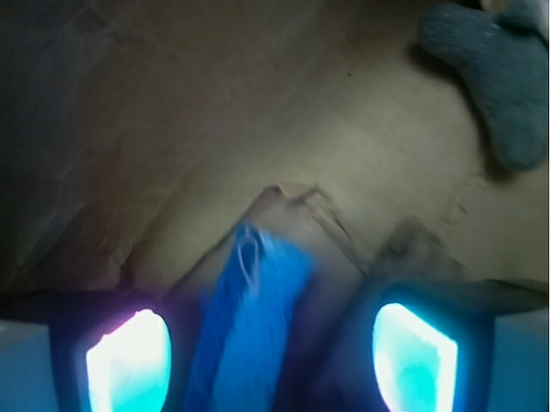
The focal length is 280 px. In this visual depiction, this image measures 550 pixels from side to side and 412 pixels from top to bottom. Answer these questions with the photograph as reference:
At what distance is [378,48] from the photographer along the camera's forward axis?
0.10 metres

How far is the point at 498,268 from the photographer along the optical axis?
0.09 metres

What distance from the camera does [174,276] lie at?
0.316 feet

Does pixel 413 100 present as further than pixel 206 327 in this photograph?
Yes

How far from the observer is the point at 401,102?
0.336ft

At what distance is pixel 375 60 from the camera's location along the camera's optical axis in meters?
0.10

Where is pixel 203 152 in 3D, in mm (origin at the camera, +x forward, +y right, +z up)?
(103, -21, 21)

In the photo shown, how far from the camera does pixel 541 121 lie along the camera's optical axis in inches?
2.95

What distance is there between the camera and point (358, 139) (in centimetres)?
10.2

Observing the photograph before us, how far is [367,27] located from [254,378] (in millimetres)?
126

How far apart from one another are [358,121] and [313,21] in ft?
0.14

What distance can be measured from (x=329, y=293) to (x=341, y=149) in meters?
0.05

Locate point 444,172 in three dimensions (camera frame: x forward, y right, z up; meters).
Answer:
(0.097, 0.065, 0.013)

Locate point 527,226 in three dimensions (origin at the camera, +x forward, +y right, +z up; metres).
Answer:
(0.091, 0.093, -0.006)

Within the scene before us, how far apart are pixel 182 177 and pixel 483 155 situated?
0.355 ft

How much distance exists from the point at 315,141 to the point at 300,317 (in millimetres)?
61

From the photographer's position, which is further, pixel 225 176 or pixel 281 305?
pixel 225 176

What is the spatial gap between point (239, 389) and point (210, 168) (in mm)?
69

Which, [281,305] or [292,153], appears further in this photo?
[292,153]

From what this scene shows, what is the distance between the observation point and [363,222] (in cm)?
9.6

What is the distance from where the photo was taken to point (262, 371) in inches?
2.59
